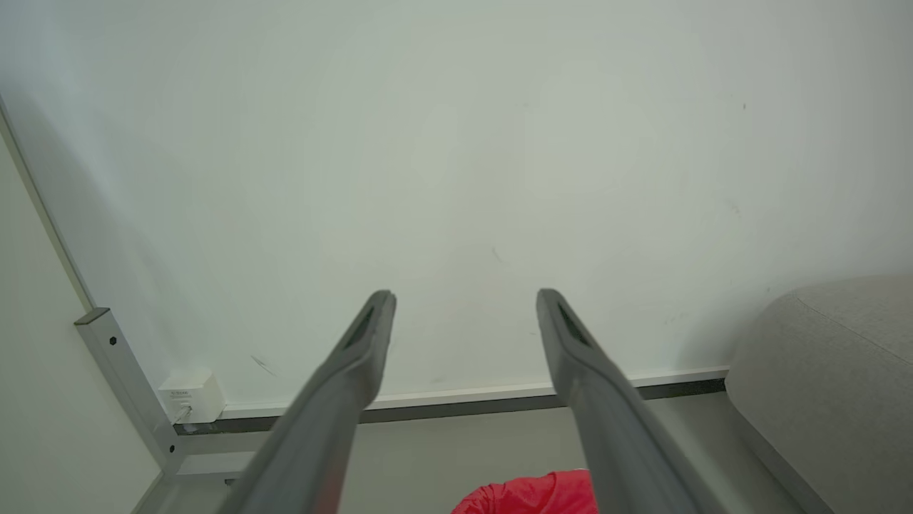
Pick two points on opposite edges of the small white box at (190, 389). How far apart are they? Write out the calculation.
Real span ~ 10.5 cm
Opposite edges: (188, 371), (195, 422)
Span in pixels = sqrt((195 - 188)**2 + (422 - 371)**2) = 51 px
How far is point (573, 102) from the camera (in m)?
0.52
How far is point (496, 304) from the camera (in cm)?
65.9
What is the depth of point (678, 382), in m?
0.75
